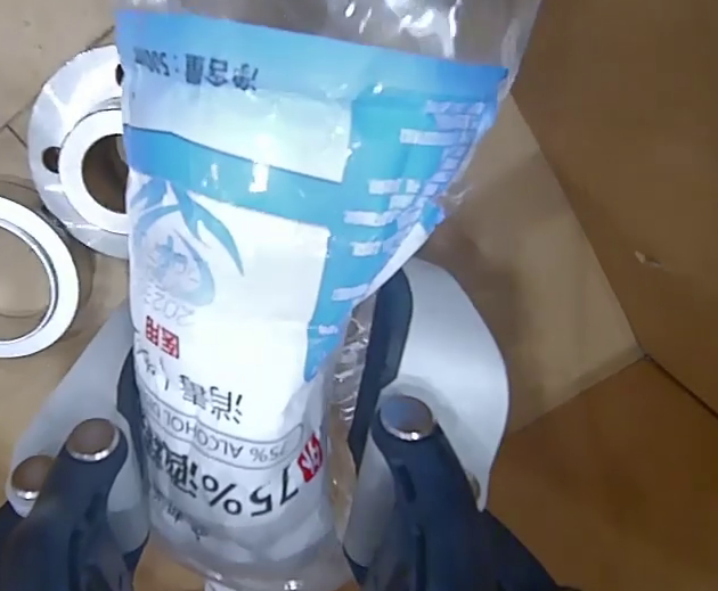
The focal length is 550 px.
what is distance of the bottle located at (315, 130) to the camera
Give it in millimetres. A rough figure will do.
=> Estimated at 63 mm.
Compute the norm of the vector from the metal flange located at (73, 154) to the surface at (464, 198). Give it in millimetres. A rough figure will do.
=> 110 mm or so.
What distance separates the metal flange located at (73, 154) from the camera (millimetres)? A rough figure will do.
=> Close to 132 mm.
Tell me if the surface at (311, 355) is beyond 100 mm from the camera.
=> no
In this picture, how far from the camera is the surface at (464, 198) (millimetres)? A rough figure will do.
=> Estimated at 166 mm.
Depth to the surface at (15, 270), please. Give it in millimetres. A rough figure will do.
=> Depth: 152 mm.
Need depth of the surface at (462, 582) from the camera. Give it in millimetres. A rough figure will do.
=> Somewhere near 69 mm.
Need depth of the surface at (698, 87) from the camera. Give it in millimetres. A rough figure will do.
=> Roughly 79 mm from the viewpoint.
